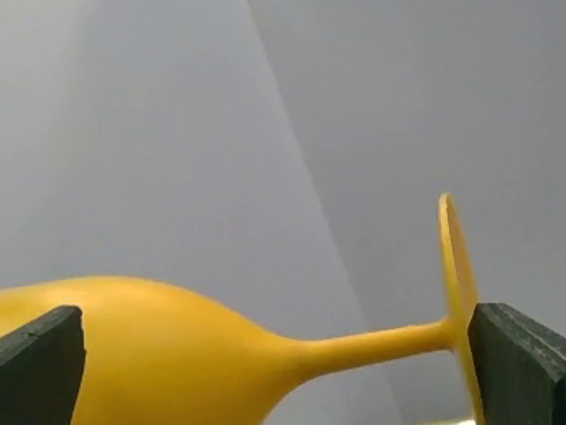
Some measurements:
Is it the case that the spot at pixel (x=298, y=302) is closer to the camera than the spot at pixel (x=537, y=38)? No
distance from camera to the spot at pixel (x=389, y=150)? Answer in millimeters. 893 millimetres
depth check: the spot at pixel (x=287, y=93) beyond the spot at pixel (x=380, y=30)? Yes
